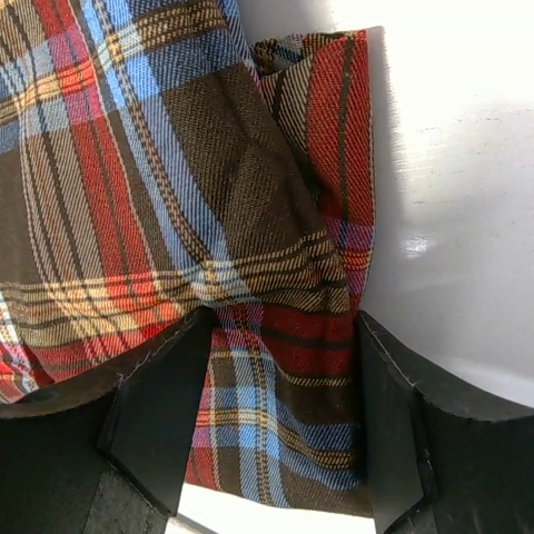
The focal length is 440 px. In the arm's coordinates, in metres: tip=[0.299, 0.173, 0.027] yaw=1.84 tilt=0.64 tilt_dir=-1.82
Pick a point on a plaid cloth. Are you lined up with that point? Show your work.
Plaid cloth: at (134, 172)
Going straight down, the gripper lands at: (278, 319)
Gap right in the image ≈ -0.034 m
Gap up in the image ≈ 0.052 m
Image right, in the arm's axes = (cos(yaw), sin(yaw)) = (cos(1.84), sin(1.84)) = (-0.266, 0.964)
Image up, in the arm's axes = (-sin(yaw), cos(yaw)) = (-0.964, -0.266)
Move = gap right × image right + gap up × image up = -0.034 × (-0.266, 0.964) + 0.052 × (-0.964, -0.266) = (-0.041, -0.047) m
Target = tip + move = (0.299, 0.173) + (-0.041, -0.047) = (0.258, 0.126) m
Distance to move = √((-0.041)² + (-0.047)²) = 0.062 m
Lined up (within 0.02 m)? 0.062 ≥ 0.02, so no
